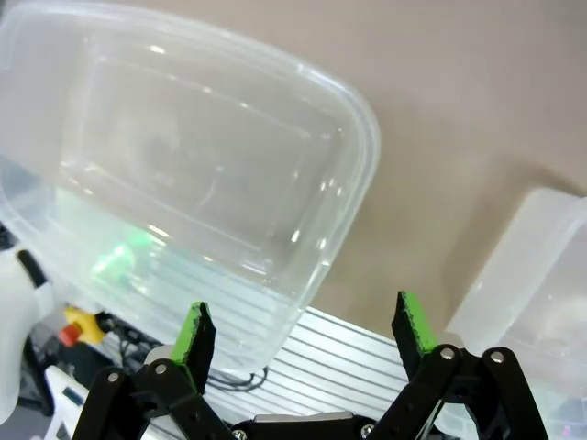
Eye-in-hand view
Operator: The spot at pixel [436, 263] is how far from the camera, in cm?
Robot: 25.9 cm
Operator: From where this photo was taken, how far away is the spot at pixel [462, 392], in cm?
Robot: 9.1 cm
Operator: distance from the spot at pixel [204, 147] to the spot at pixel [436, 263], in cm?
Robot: 21.9 cm
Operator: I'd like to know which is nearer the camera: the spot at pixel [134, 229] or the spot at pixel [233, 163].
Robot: The spot at pixel [233, 163]
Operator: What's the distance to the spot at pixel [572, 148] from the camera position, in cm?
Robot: 19.8 cm
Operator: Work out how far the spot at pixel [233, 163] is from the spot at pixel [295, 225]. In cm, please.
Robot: 7.4 cm
